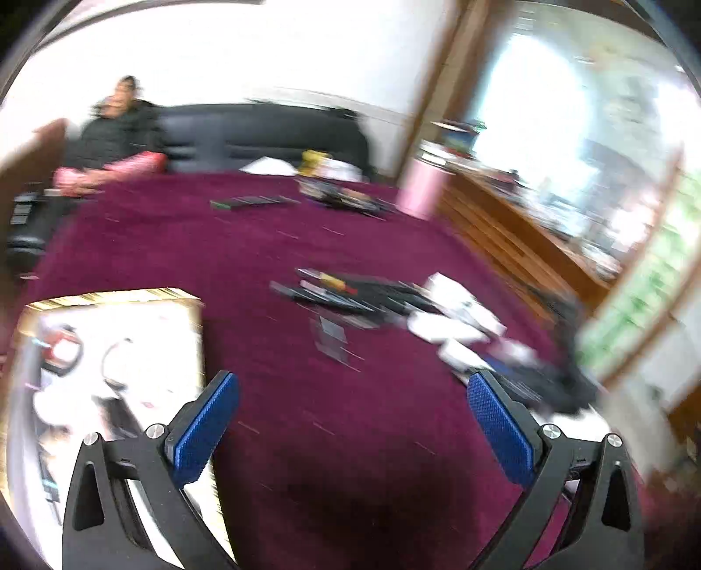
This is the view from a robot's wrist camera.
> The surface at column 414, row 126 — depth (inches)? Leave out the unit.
54.8
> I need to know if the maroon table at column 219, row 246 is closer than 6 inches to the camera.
nope
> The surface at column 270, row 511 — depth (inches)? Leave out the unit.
6.0
